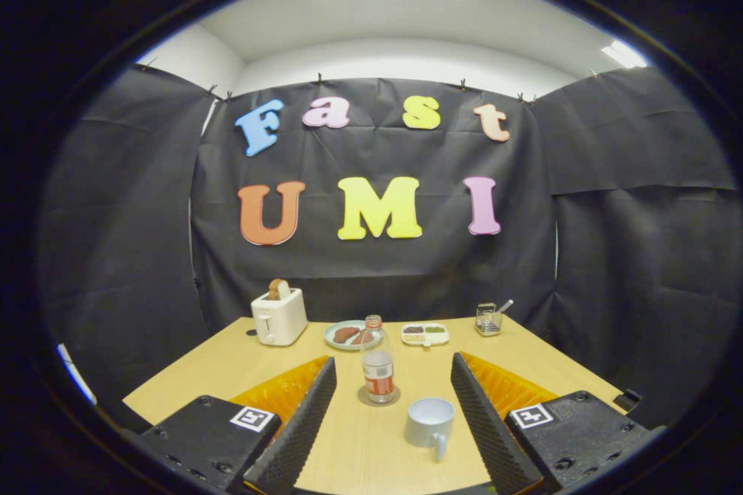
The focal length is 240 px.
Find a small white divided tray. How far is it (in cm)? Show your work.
Pixel: (425, 334)
Endpoints: (400, 336), (449, 334)
Span in pixels = √((449 − 400)² + (336 − 334)²) = 49 px
True span ≈ 17.0 cm
Depth = focal length × true span ÷ span in pixels = 240 × 17.0 ÷ 49 = 83.3 cm
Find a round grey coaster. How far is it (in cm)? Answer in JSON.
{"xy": [380, 402], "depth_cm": 42.9}
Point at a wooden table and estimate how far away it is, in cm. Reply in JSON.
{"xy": [206, 368], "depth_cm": 46.5}
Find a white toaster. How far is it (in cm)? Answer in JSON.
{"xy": [278, 317], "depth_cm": 66.6}
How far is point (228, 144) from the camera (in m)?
0.869
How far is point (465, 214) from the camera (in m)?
0.997
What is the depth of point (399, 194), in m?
0.991
